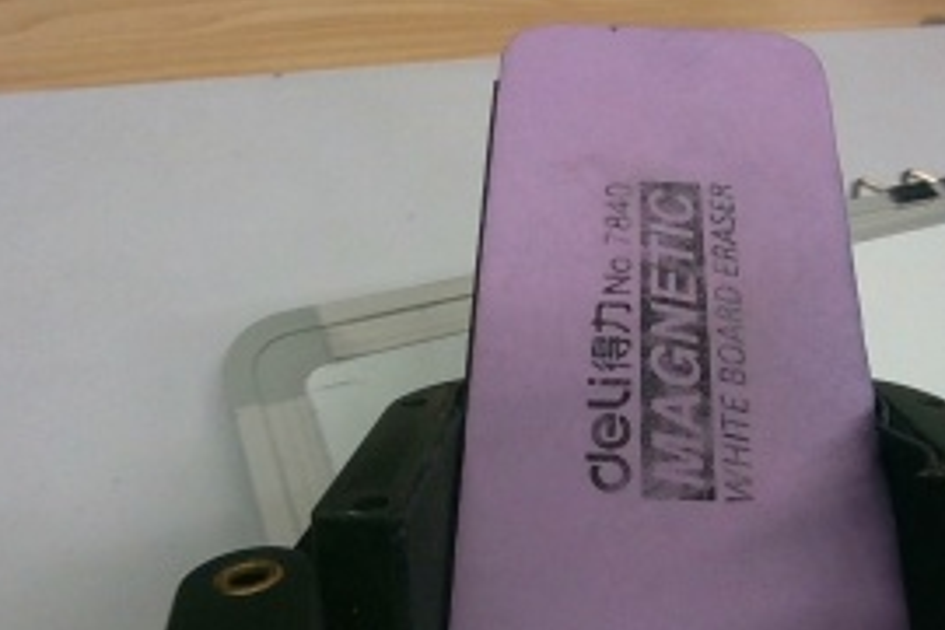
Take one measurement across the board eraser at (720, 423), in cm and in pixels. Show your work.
Real size ~ 4.5 cm
Edges: (467, 423), (873, 423)
Size in pixels = 873 - 467 = 406 px
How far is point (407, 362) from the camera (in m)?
0.19
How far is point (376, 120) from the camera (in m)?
0.25
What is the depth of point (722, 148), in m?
0.10
